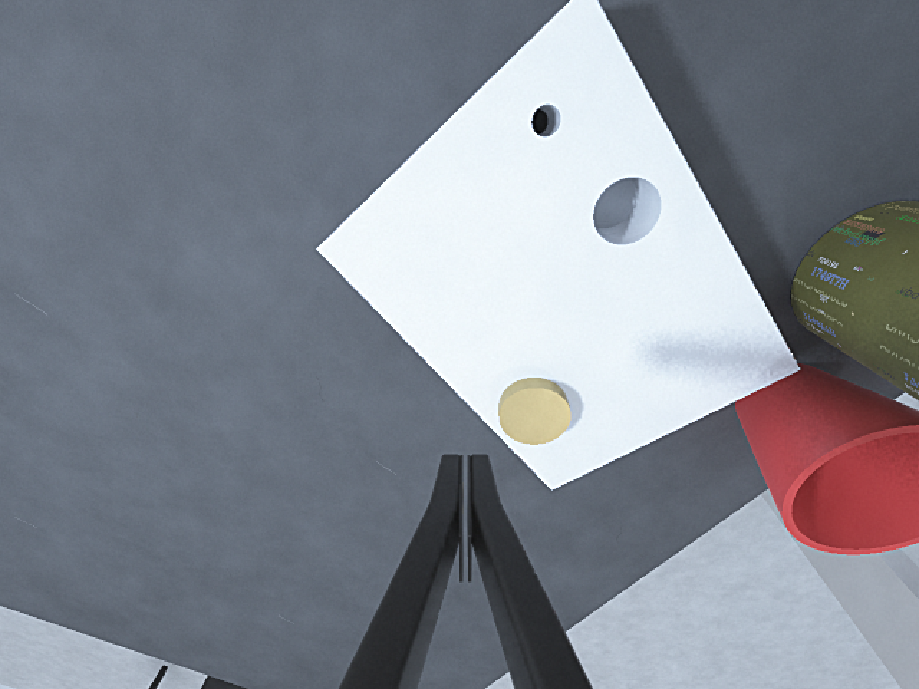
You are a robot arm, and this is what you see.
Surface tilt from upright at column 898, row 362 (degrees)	1
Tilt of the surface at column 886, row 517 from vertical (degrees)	11
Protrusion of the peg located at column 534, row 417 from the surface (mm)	10
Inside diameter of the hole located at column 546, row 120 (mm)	11
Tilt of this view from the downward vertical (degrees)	29
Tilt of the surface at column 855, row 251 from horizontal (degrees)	90
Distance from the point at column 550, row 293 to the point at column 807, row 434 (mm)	139
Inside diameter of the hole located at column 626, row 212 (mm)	27
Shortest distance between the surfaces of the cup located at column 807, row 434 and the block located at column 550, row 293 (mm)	20
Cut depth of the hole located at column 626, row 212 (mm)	33
